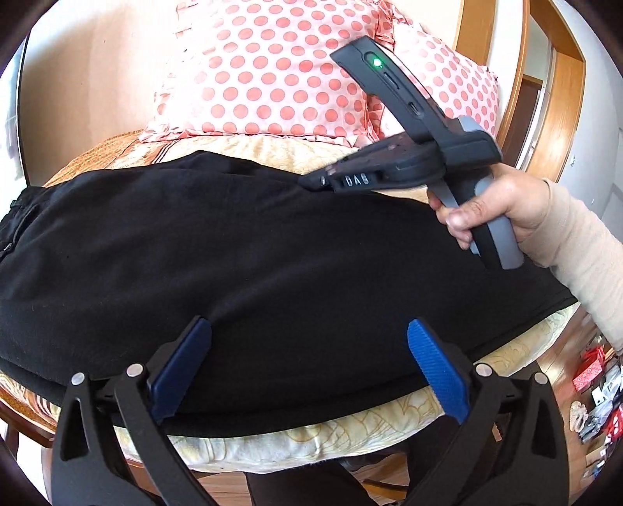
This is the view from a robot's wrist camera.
**Question:** What's the front-to-back distance from the bed at (x=343, y=440) to the dotted pillow at (x=273, y=74), relative to the camera? (Unit: millimetres) Digits only.
**Answer:** 265

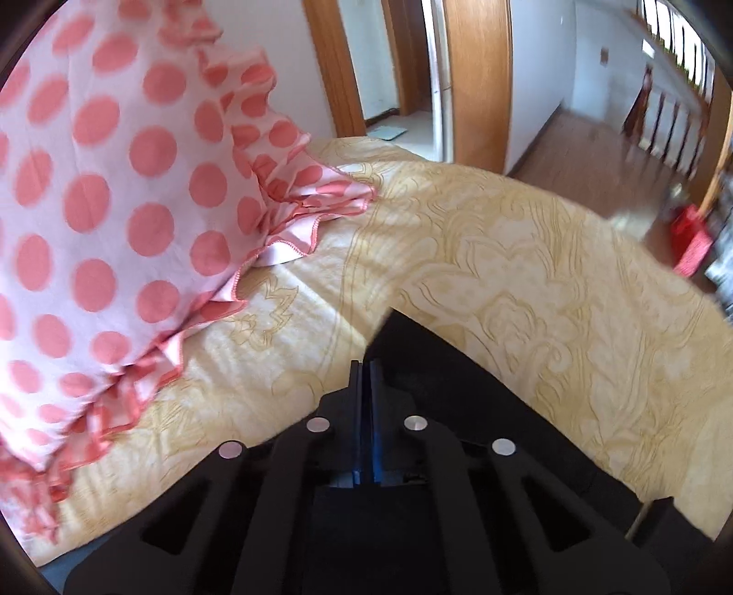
**Question:** What's the front-to-back distance from the spot at pixel (x=576, y=208) to the spot at pixel (x=406, y=120), relative to the camera? (Unit: millimetres) Digits only.
**Answer:** 2068

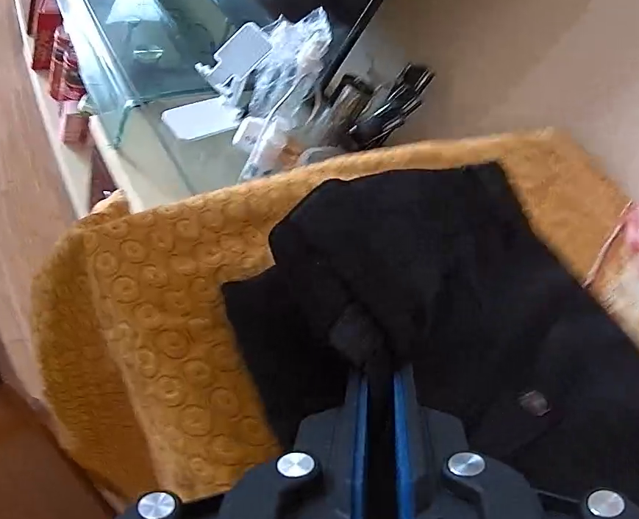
**Question:** What's the front-to-back distance from the black pants at (x=516, y=343) to the spot at pixel (x=165, y=48), relative to the camera? (Unit: millimetres) Digits only.
**Answer:** 535

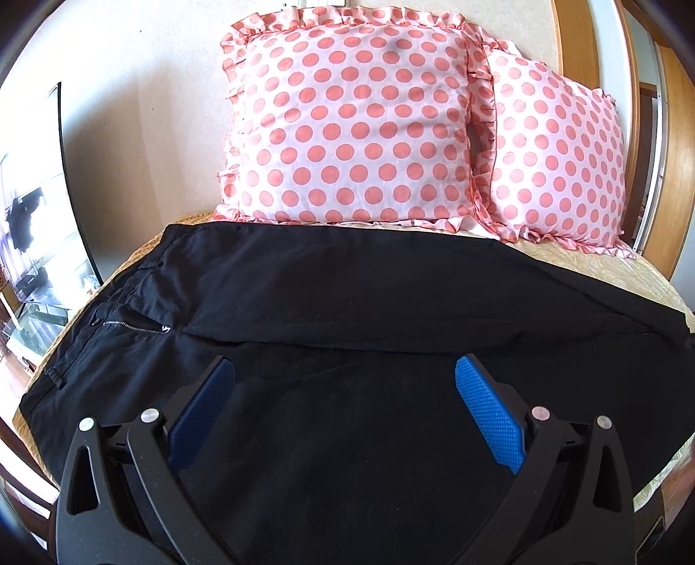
**Question:** What's the front-to-back distance from the pants at (x=348, y=296) to the spot at pixel (x=464, y=92), relative to the camera? (Unit: millimetres) Digits only.
**Answer:** 91

